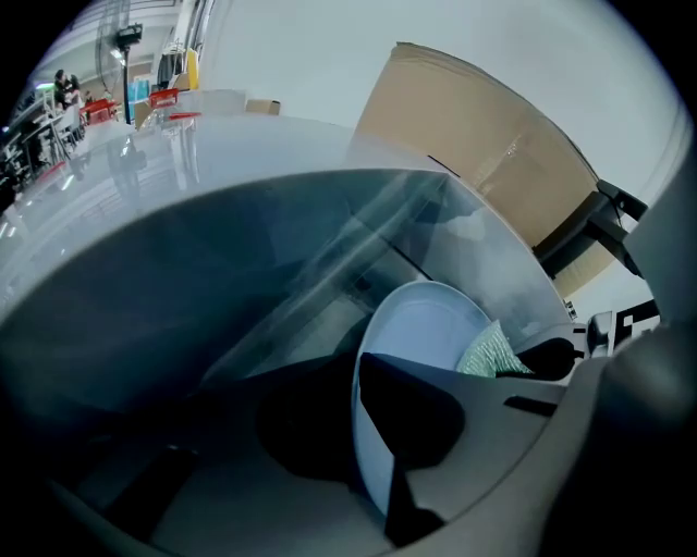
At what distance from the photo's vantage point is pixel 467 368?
0.452 feet

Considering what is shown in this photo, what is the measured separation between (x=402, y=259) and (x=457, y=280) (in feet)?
0.28

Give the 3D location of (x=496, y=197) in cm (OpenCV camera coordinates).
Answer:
(25.5, -13.8, 21.6)

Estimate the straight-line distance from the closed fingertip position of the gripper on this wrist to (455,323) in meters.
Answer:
0.12

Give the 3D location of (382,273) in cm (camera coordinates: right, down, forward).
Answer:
(4.0, -0.3, 20.4)

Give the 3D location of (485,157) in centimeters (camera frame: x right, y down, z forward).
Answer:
(22.9, -20.3, 19.6)

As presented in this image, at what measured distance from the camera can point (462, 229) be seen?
0.17 m

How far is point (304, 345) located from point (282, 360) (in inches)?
0.95

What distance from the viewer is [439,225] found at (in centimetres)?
19.1

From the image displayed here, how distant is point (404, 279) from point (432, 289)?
0.06 m

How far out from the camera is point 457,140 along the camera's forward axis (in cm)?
20.8

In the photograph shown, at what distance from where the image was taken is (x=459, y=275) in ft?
0.67

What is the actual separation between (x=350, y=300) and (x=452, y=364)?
129 millimetres

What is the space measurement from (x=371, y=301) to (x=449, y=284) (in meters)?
0.13

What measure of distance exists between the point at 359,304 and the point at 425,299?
0.223 ft

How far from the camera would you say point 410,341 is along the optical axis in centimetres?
14.2

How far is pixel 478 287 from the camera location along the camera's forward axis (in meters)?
0.19

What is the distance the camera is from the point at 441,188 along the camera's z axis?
16.7 centimetres

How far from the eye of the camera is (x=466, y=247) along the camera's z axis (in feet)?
0.60
